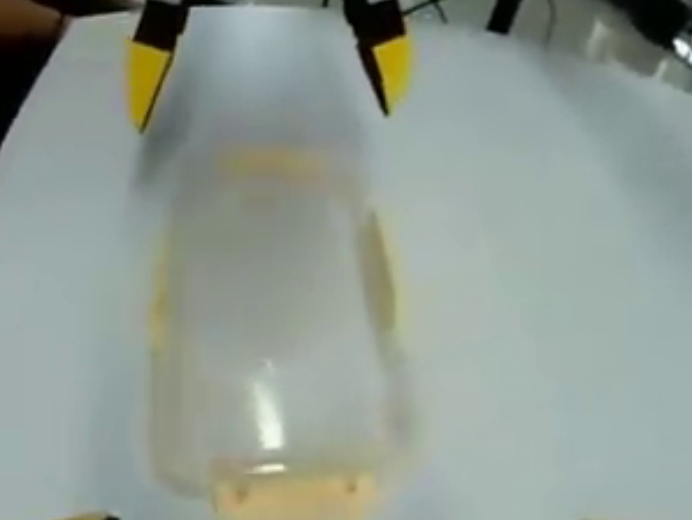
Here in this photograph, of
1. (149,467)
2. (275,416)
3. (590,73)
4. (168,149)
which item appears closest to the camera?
(149,467)

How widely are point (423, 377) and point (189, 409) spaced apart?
0.337 ft

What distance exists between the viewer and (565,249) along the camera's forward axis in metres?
0.285

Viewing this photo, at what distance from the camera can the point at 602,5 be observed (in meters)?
3.726

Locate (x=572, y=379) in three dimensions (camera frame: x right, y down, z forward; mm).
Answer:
(115, 58, 225)

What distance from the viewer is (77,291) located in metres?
0.209

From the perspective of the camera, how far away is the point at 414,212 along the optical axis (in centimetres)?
27.9

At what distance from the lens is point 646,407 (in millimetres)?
223

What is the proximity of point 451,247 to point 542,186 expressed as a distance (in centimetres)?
10.6

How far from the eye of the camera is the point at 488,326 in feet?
0.779

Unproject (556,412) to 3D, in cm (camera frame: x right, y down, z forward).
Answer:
(10.1, 7.1, 21.2)

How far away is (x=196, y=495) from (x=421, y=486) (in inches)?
3.51

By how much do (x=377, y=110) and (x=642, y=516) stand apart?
303 millimetres

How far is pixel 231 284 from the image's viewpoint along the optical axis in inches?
8.90

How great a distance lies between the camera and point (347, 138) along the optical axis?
1.028 ft

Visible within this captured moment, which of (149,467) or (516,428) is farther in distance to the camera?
(516,428)

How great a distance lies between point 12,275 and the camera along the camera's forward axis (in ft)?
0.681

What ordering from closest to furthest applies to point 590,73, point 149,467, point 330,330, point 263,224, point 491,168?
point 149,467
point 330,330
point 263,224
point 491,168
point 590,73

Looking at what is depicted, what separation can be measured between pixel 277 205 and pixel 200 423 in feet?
0.416

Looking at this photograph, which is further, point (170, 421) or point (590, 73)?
point (590, 73)

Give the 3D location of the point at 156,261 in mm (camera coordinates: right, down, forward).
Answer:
(-92, -1, 227)

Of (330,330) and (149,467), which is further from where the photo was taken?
(330,330)

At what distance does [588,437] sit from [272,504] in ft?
0.497
